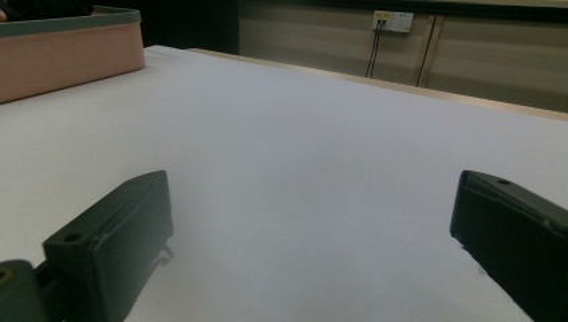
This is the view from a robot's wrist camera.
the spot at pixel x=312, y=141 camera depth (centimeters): 30
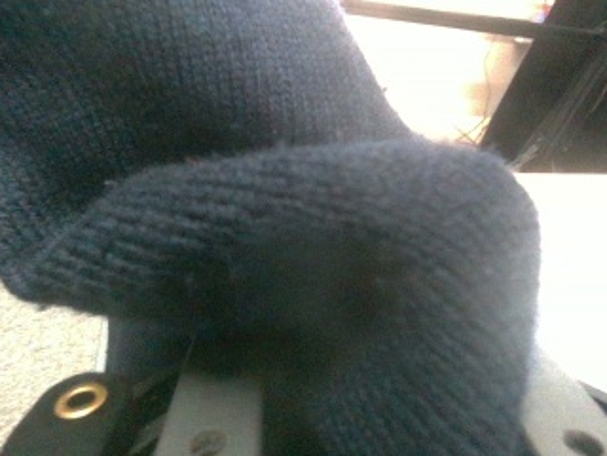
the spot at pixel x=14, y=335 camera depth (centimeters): 97
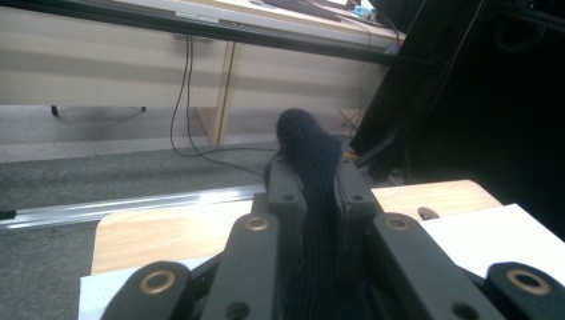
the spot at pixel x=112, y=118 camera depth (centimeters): 156
